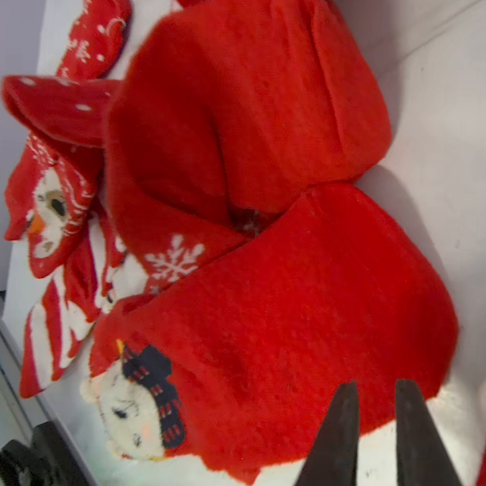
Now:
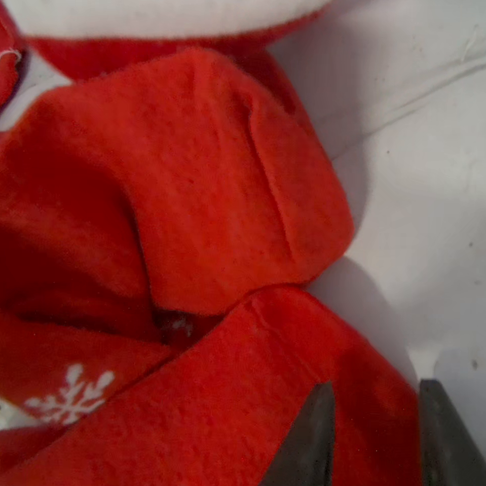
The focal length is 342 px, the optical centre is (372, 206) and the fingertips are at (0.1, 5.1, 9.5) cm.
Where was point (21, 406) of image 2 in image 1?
[142, 260]
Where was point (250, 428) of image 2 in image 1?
[304, 296]
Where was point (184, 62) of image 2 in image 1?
out of view
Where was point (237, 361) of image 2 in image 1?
[298, 240]
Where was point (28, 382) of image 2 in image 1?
[147, 241]
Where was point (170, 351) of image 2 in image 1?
[243, 238]
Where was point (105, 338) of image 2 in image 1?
[198, 220]
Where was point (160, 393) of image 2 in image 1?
[237, 265]
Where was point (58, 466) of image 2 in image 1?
[165, 309]
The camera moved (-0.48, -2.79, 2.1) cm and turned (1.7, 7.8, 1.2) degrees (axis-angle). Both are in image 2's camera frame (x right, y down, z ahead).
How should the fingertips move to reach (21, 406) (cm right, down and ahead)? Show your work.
Match in image 1: (142, 260)
Lens distortion: small
Corrected for the turn = (142, 260) rotated by (-1.7, -7.8, -1.2) degrees = (67, 283)
Disparity in y = 283 − 406 = -123 px
Pixels from centre = 283 − 206 = 77 px
Depth = (focal length × move down − pixels from centre × move ahead) / disparity = (342 × (-2.79) − 77 × 2.1) / (-123) = (-954.18 − 161.7) / (-123) = -1115.88 / (-123) = 9.1 cm
Right of the camera ≈ -9.4 cm
Down from the camera ≈ 5.0 cm
From the fingertips = (right, down, depth) − fingertips = (-9.4, 5.0, 9.1) − (0.1, 5.1, 9.5) = (-9.5, -0.1, -0.4) cm
Would the fingertips close on that exact spot? no
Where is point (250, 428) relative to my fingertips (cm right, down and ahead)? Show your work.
Match in image 1: (304, 296)
Lens distortion: small
Corrected for the turn = (304, 296) rotated by (-1.7, -7.8, -1.2) degrees = (255, 313)
Disparity in y = 313 − 428 = -115 px
Pixels from centre = 313 − 206 = 107 px
Depth = (focal length × move down − pixels from centre × move ahead) / disparity = (342 × (-2.79) − 107 × 2.1) / (-115) = (-954.18 − 224.7) / (-115) = -1178.88 / (-115) = 10.3 cm
Right of the camera ≈ -3.7 cm
Down from the camera ≈ 6.3 cm
From the fingertips = (right, down, depth) − fingertips = (-3.7, 6.3, 10.3) − (0.1, 5.1, 9.5) = (-3.8, 1.2, 0.8) cm
Would the fingertips close on that exact spot? maybe
